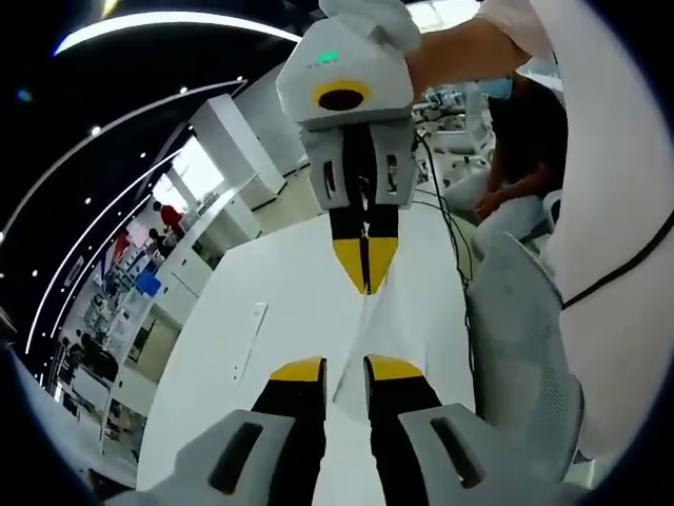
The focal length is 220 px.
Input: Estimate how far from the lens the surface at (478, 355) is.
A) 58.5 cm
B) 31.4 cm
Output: B) 31.4 cm
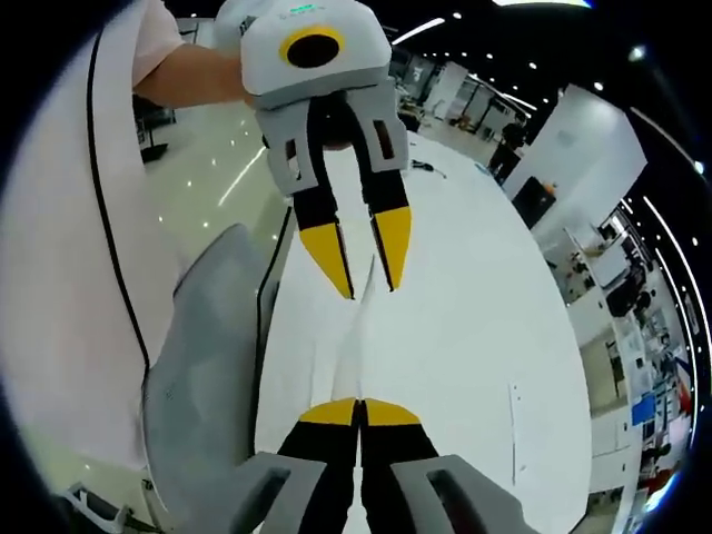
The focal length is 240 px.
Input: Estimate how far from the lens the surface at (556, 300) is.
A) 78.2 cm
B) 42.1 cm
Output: A) 78.2 cm
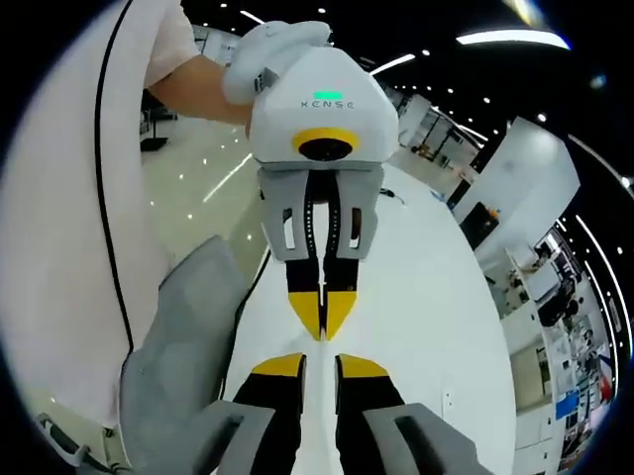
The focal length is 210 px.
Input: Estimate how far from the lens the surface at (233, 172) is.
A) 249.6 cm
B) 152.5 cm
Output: A) 249.6 cm
